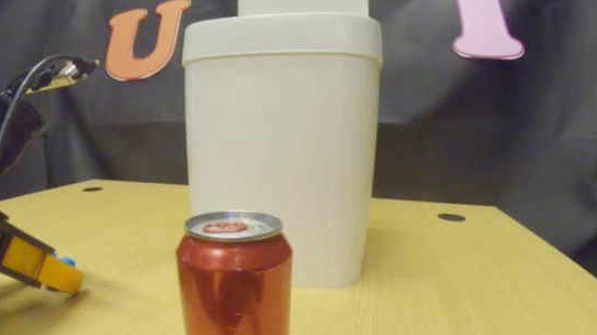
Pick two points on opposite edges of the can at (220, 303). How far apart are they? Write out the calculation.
Physical size ~ 5.7 cm
Opposite edges: (182, 303), (288, 303)
Size in the image = 288 - 182 = 106 px
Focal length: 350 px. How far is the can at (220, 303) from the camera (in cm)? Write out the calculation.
Distance = focal length * physical size / size in the image = 350 * 5.7 / 106 = 18.8 cm
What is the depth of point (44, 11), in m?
0.889
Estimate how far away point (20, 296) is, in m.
0.289
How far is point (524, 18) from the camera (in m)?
0.535
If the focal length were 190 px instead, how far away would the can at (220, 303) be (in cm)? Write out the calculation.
Distance = focal length * physical size / size in the image = 190 * 5.7 / 106 = 10.2 cm
